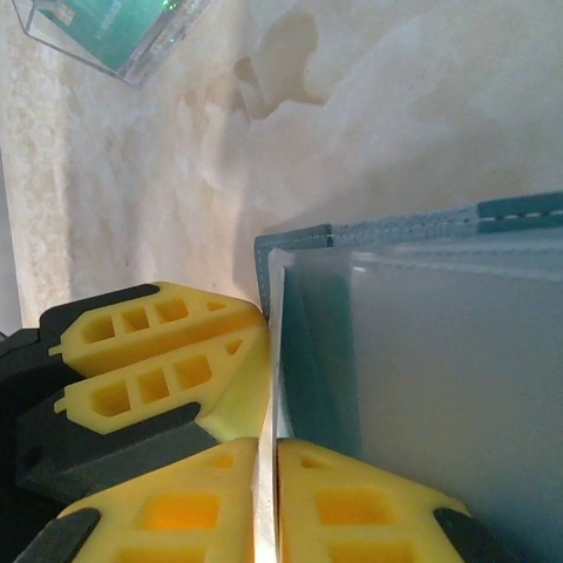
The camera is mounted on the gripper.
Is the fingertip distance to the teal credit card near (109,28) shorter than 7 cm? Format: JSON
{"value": false}
